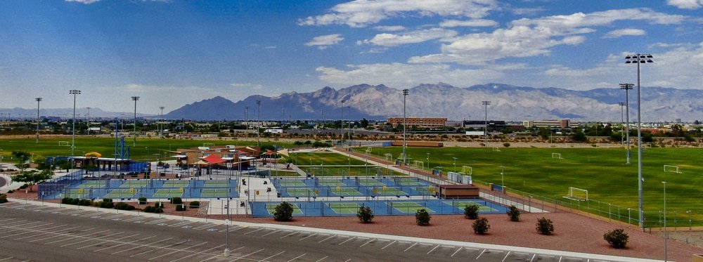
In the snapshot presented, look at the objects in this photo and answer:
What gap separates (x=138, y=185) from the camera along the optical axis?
75625mm

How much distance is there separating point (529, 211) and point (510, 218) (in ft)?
20.2

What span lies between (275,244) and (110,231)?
14232 mm

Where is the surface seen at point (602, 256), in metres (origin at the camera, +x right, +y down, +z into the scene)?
(16.90, 8.46, 37.25)

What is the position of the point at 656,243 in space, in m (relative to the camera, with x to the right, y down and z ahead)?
(22.99, 8.47, 41.69)

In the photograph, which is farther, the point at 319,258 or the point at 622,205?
the point at 622,205

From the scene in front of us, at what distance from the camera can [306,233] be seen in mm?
44062

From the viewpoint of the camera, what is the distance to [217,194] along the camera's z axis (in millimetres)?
67125

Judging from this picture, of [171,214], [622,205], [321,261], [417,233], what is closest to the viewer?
[321,261]

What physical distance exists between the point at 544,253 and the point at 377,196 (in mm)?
30756

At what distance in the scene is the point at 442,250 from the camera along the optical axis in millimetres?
38688

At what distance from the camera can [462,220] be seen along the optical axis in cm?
5100

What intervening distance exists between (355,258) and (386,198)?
98.9 feet

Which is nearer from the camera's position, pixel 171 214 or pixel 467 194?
pixel 171 214

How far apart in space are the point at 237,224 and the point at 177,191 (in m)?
26.3

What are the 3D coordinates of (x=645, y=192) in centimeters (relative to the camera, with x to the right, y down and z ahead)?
(3792, 797, 7138)

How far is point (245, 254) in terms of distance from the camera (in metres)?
36.7

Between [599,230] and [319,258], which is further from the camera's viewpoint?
[599,230]

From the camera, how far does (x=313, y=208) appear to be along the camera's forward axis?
188 feet

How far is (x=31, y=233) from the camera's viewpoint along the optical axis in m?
42.5

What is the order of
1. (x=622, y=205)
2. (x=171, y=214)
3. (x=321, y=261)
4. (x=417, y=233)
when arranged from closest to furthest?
(x=321, y=261) < (x=417, y=233) < (x=171, y=214) < (x=622, y=205)

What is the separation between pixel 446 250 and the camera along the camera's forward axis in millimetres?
38688

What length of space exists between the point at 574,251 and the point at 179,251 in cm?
2727
